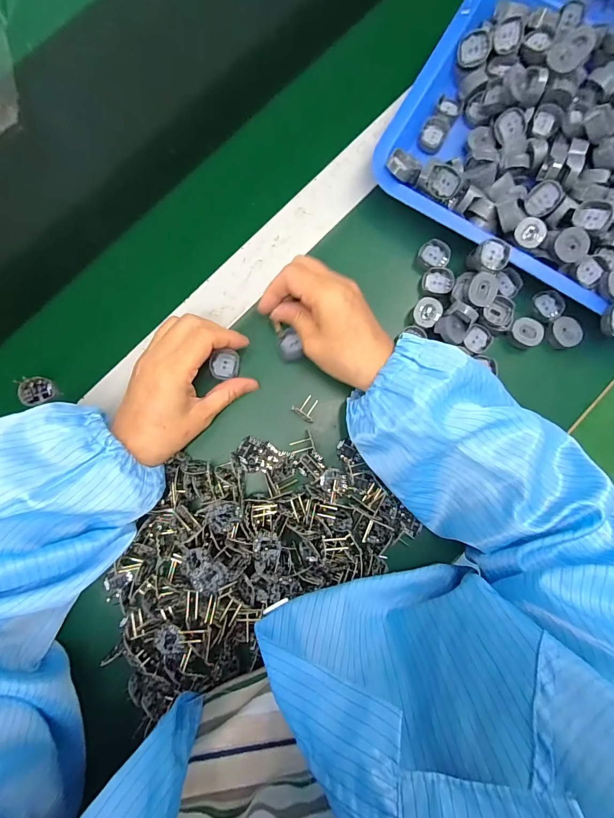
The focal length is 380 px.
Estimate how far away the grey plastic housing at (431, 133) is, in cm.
36.8
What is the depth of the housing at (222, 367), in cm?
33.9
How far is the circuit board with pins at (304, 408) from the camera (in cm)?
34.4
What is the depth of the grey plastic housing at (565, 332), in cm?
35.5
